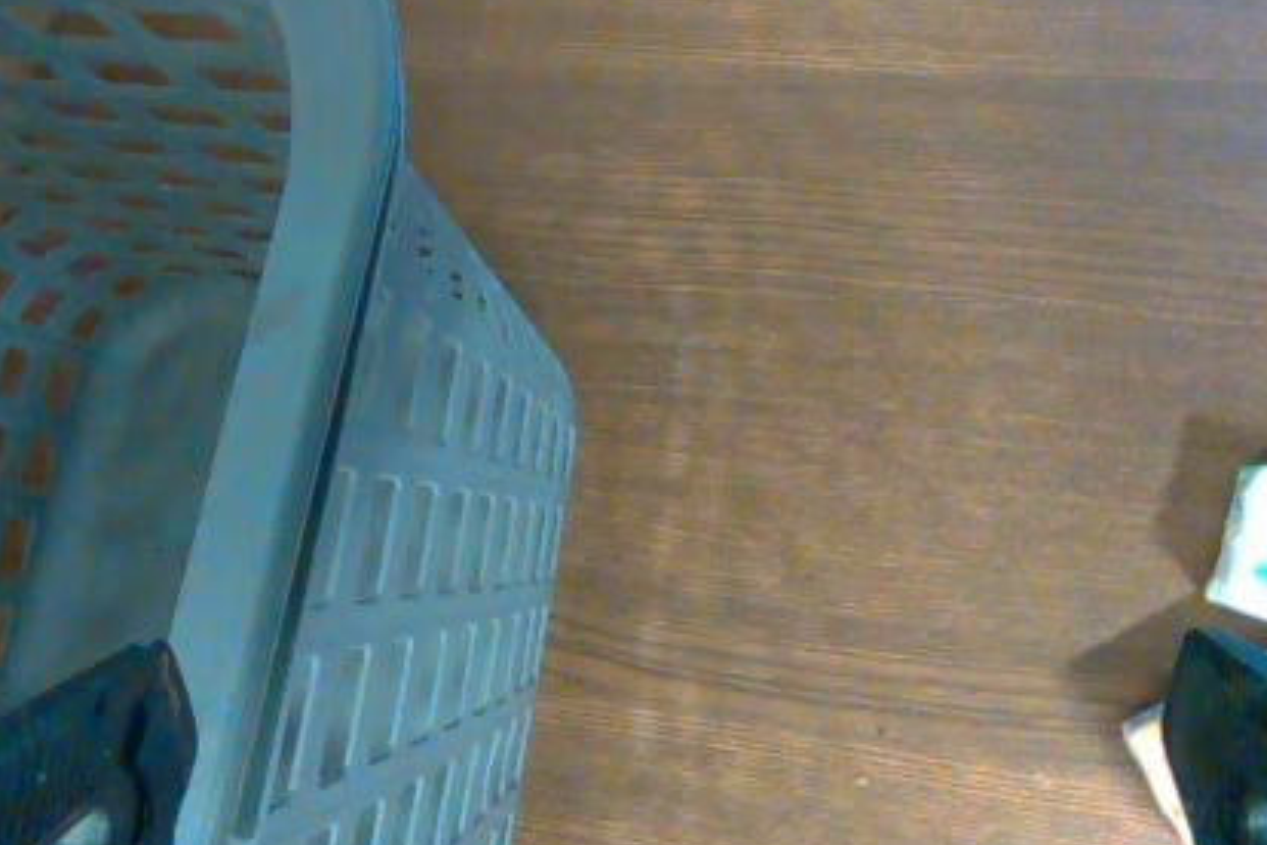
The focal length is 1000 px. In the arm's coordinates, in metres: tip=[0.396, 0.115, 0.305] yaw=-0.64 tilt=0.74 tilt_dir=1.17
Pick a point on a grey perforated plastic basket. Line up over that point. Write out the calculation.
Grey perforated plastic basket: pixel (136, 381)
Where the gripper would land: (848, 623)
Error right in the image ≈ -0.317 m
Error up in the image ≈ 0.102 m
Image right, in the arm's axes = (cos(yaw), sin(yaw)) = (cos(-0.64), sin(-0.64)) = (0.802, -0.597)
Image up, in the arm's axes = (-sin(yaw), cos(yaw)) = (0.597, 0.802)
Move = error right × image right + error up × image up = -0.317 × (0.802, -0.597) + 0.102 × (0.597, 0.802) = (-0.193, 0.271) m
Target = tip + move = (0.396, 0.115) + (-0.193, 0.271) = (0.203, 0.386) m
Distance to move = √((-0.193)² + 0.271²) = 0.333 m
Lined up before moving (within 0.02 m)? 0.333 ≥ 0.02, so no
